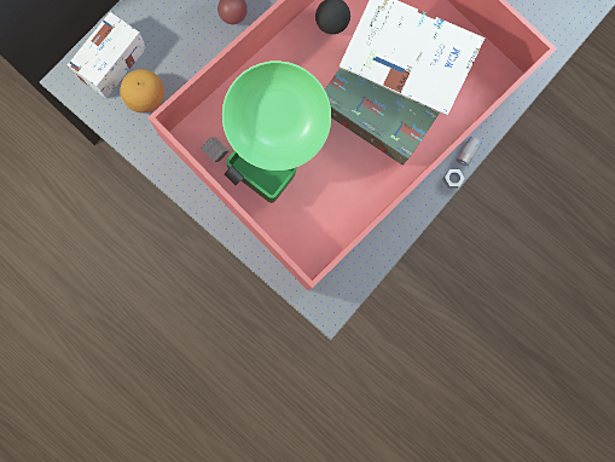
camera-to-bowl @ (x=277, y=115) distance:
113.7 centimeters.
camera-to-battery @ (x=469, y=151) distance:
120.7 centimeters.
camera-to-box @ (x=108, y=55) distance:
113.3 centimeters.
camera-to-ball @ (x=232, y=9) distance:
117.9 centimeters.
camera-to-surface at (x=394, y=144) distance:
116.8 centimeters.
